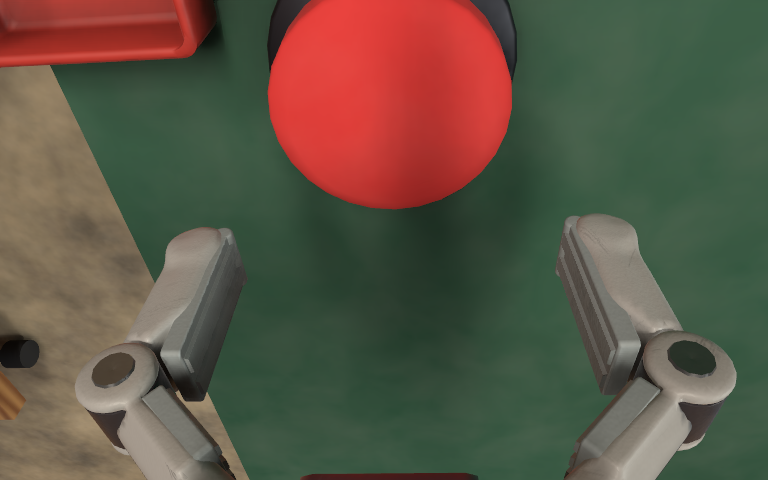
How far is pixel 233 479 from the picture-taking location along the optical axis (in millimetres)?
79

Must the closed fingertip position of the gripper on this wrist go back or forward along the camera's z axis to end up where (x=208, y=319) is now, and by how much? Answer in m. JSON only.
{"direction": "back", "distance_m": 0.018}

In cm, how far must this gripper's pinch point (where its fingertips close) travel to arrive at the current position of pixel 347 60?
6.3

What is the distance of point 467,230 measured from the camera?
25.3 cm

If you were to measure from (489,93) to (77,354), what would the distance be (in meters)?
1.788

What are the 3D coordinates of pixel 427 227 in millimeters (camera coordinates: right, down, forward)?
(20, -6, 253)

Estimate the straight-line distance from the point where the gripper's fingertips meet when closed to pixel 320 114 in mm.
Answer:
63

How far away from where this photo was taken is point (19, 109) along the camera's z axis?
109.2cm

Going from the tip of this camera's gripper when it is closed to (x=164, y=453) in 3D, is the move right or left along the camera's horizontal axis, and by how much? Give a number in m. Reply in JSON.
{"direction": "left", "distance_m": 0.034}

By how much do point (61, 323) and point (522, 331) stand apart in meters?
1.589

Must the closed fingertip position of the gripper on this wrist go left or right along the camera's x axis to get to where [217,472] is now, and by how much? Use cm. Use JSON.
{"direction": "left", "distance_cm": 2.7}

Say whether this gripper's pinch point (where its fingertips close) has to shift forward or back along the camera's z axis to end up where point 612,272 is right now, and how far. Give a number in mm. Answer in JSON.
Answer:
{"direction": "back", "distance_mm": 22}

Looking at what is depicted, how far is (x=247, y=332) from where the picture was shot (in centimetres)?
30.7

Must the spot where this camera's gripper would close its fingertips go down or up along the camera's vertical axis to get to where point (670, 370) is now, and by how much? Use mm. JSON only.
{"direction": "down", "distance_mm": 18}

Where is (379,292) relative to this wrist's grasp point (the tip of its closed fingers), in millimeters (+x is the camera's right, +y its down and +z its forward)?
(-5, 26, 162)

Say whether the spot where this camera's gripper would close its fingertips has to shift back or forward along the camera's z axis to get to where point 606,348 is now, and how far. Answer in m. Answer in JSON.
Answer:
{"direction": "back", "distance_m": 0.029}

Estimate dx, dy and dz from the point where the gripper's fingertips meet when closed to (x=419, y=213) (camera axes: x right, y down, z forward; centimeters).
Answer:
(1.3, -1.3, 12.7)

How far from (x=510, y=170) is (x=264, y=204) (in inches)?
4.34

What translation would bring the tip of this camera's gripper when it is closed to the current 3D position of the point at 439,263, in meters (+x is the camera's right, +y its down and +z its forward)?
(0.024, 0.010, 0.147)

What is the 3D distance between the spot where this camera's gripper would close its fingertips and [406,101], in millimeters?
59
